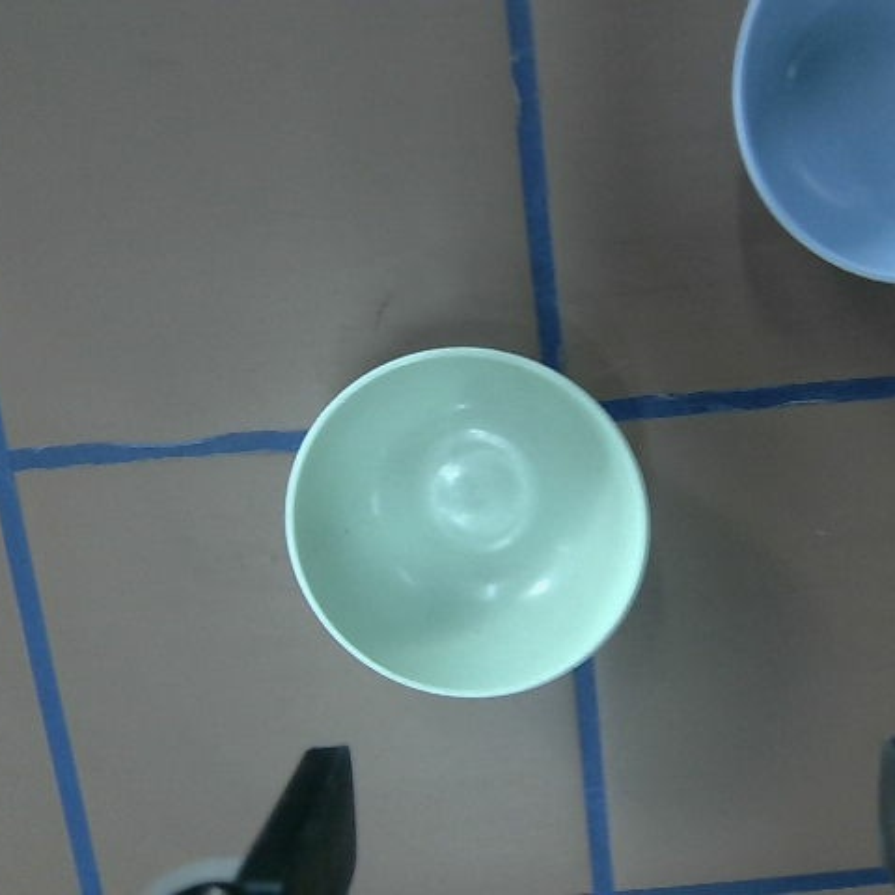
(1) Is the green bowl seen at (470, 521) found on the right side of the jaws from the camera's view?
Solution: no
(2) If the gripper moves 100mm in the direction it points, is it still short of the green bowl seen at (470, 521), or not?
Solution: yes
